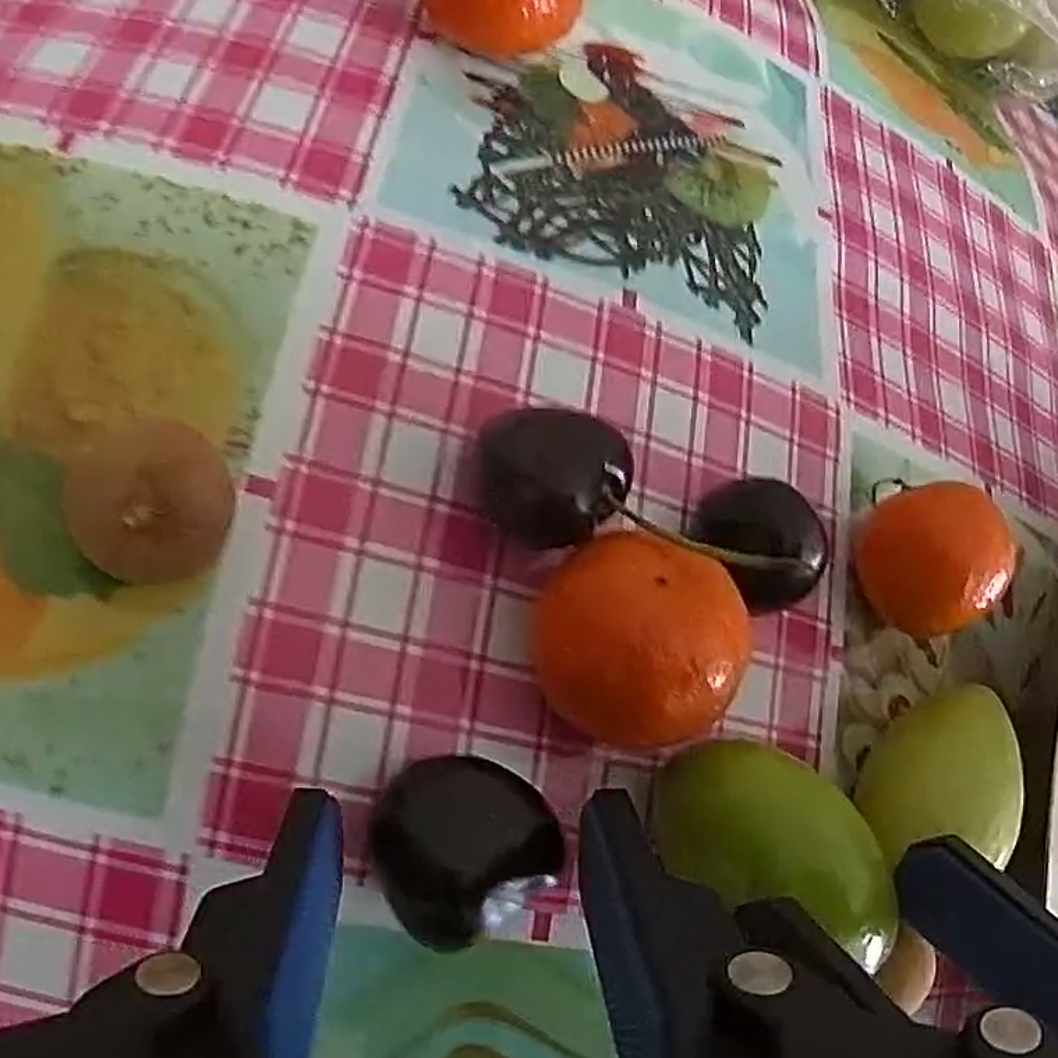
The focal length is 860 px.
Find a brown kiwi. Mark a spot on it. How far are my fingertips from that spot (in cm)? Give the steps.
Where the fingertips would meet: at (450, 819), depth ≈ 13.1 cm
Brown kiwi: at (149, 496), depth ≈ 11.4 cm
Ahead = object depth − fingertip depth = 11.4 − 13.1 = -1.7 cm
Right of the fingertips ≈ -4.2 cm
Down from the fingertips ≈ -4.9 cm
Straight-line distance = √(ahead² + right² + down²) = √((-1.7)² + (-4.2)² + (-4.9)²) = 6.7 cm
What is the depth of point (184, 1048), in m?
0.071
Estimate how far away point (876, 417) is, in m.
0.196
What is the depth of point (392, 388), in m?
0.154
